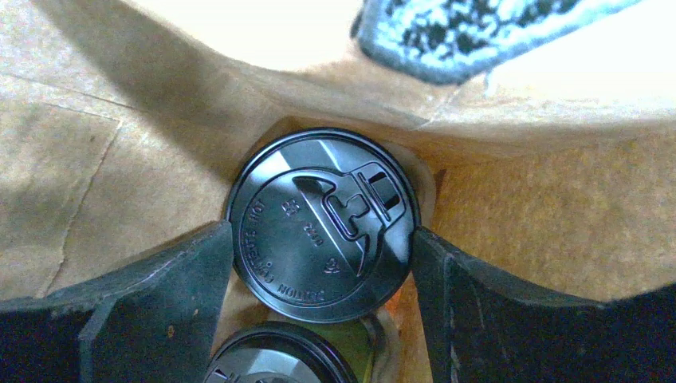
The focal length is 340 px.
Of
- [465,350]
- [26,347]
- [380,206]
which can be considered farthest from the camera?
[380,206]

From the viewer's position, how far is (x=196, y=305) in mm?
108

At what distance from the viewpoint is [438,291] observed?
10.2 cm

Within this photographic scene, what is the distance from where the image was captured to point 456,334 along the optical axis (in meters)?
0.088

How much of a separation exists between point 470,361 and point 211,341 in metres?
0.088

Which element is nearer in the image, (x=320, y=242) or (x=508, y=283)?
(x=508, y=283)

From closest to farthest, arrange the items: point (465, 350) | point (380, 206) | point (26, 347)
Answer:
1. point (26, 347)
2. point (465, 350)
3. point (380, 206)

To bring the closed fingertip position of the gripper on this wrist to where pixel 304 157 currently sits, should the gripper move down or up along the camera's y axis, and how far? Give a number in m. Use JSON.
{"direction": "up", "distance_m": 0.031}

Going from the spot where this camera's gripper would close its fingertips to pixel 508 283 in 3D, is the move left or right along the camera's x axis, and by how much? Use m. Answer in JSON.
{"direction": "right", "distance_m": 0.048}

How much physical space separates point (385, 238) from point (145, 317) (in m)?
0.088

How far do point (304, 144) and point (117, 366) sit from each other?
9.5 centimetres

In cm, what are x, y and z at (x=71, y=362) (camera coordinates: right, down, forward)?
(-4.7, 3.1, 6.0)

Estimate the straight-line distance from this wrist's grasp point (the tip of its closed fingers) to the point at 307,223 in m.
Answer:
0.011

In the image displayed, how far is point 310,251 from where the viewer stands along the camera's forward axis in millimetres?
141

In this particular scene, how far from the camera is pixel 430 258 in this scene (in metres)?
0.113

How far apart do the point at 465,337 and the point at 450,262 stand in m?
0.021

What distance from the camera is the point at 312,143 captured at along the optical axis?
0.458ft

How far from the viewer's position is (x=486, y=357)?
71 millimetres

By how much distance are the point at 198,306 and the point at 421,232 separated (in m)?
0.082

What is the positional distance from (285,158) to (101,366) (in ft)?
0.301

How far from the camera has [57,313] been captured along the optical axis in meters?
0.055

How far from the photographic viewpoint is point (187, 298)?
0.332 ft

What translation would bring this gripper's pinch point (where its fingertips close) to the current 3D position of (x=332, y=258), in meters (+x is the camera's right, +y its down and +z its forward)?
(0.005, 0.011, -0.008)

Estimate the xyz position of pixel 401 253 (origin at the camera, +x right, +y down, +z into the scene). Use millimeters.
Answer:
(27, 25, 137)

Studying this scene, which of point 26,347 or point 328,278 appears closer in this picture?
point 26,347

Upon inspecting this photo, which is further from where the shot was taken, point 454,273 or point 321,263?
point 321,263

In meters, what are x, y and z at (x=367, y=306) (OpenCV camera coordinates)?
(0.013, 0.048, 0.142)
